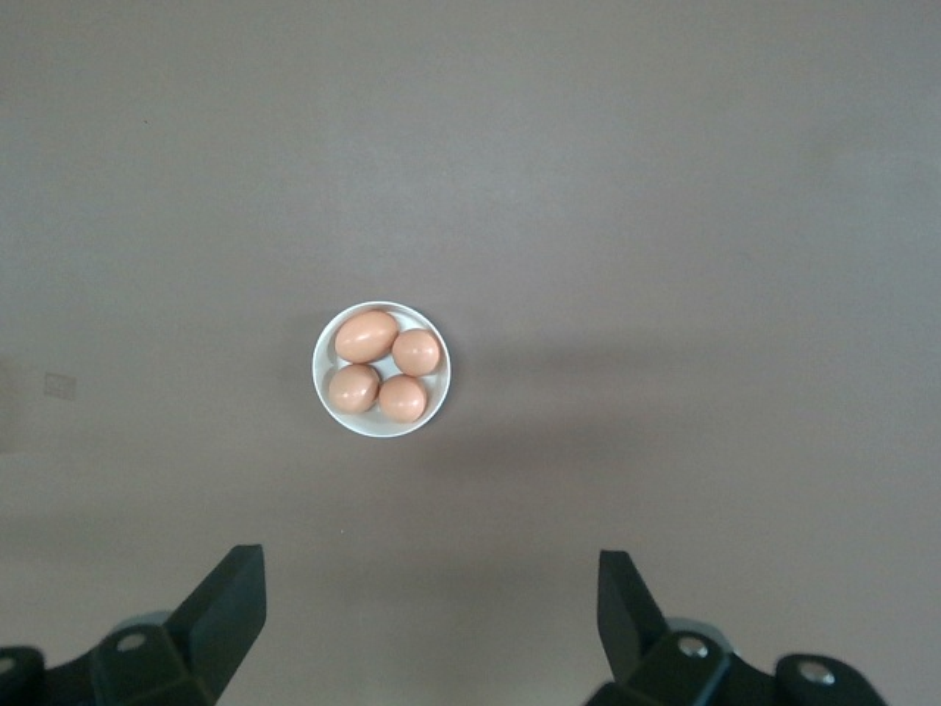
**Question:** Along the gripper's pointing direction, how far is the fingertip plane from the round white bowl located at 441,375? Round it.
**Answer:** roughly 34 cm

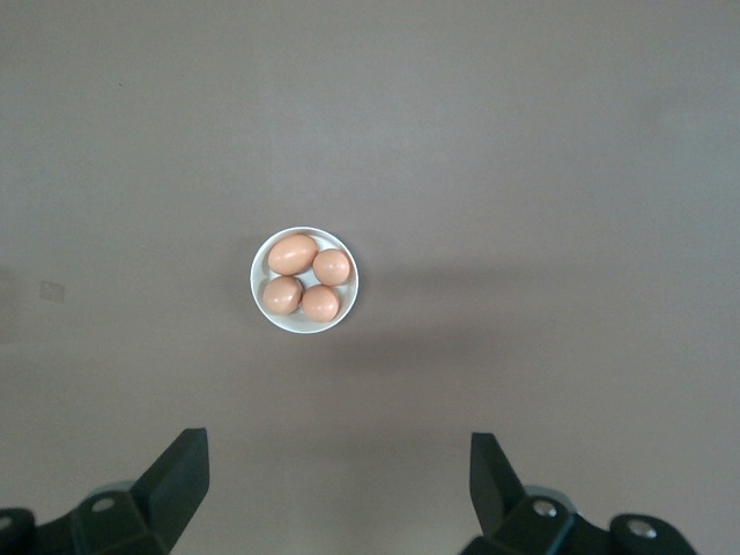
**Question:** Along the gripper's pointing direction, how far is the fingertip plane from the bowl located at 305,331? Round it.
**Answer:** roughly 34 cm

